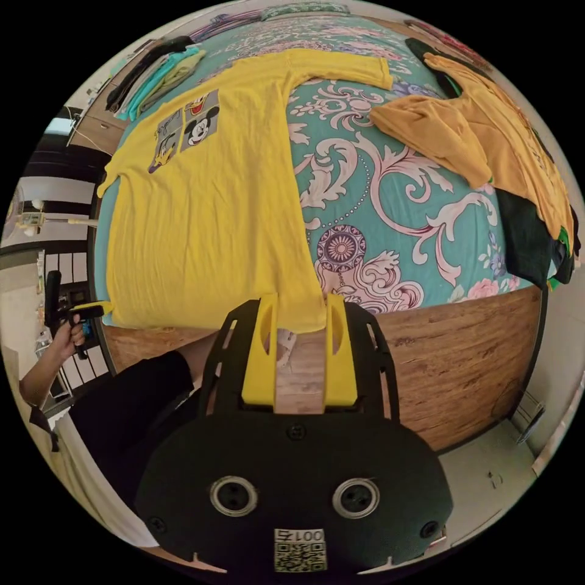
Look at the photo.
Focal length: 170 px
The estimated depth of point (297, 443) from the camera is 0.041m.
As the crow flies, point (372, 431) to point (234, 432) is 0.045m.
From the viewpoint of this photo, point (372, 431) is 0.043m away.
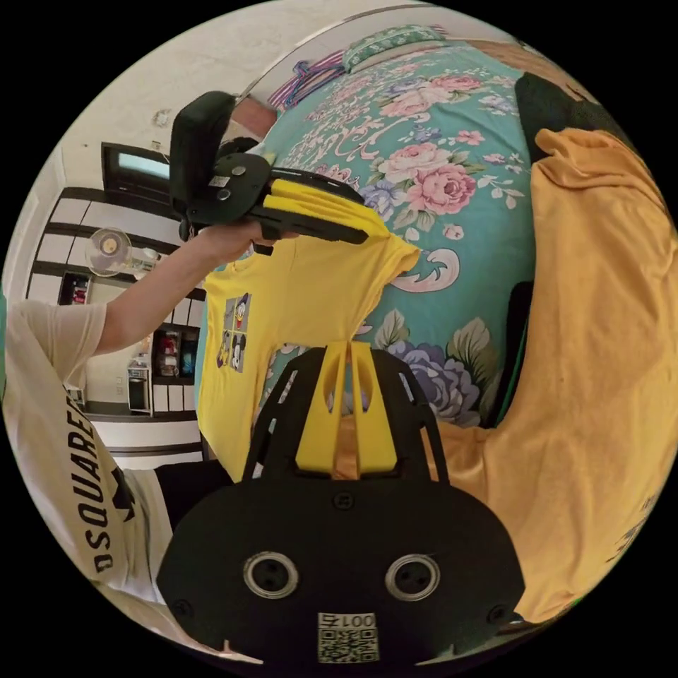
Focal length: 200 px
The estimated depth of point (468, 245) from the camera is 0.154m.
As the crow flies, point (468, 245) to point (470, 294) is 0.051m.
From the viewpoint of this photo, point (301, 433) is 0.068m away.
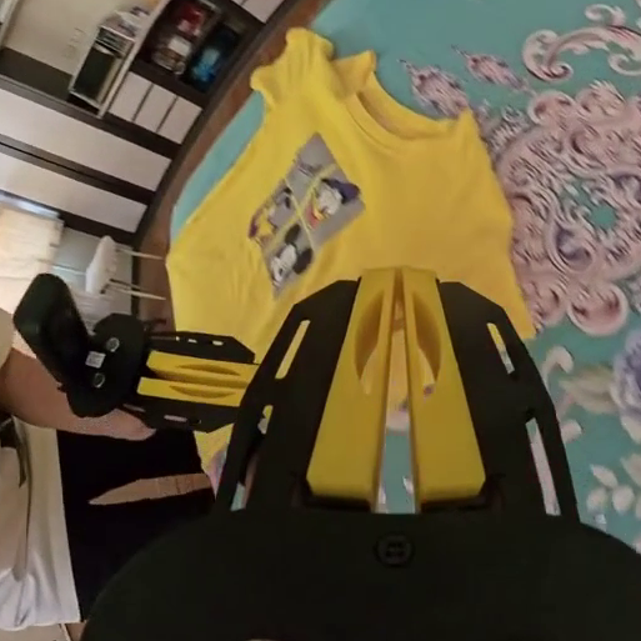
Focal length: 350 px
The estimated depth of point (248, 21) from the camera is 1.980m.
As the crow flies, point (146, 20) to point (119, 136) is 0.962m.
From the viewpoint of this photo, point (119, 136) is 2.448m away.
